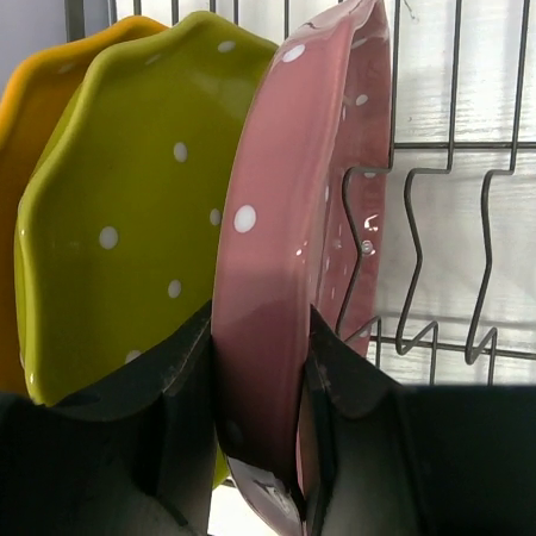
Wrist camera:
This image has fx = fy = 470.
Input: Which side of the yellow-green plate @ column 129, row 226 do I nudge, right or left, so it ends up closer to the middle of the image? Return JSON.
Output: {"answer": "left"}
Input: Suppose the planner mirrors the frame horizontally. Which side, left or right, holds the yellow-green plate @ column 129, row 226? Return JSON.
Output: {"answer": "right"}
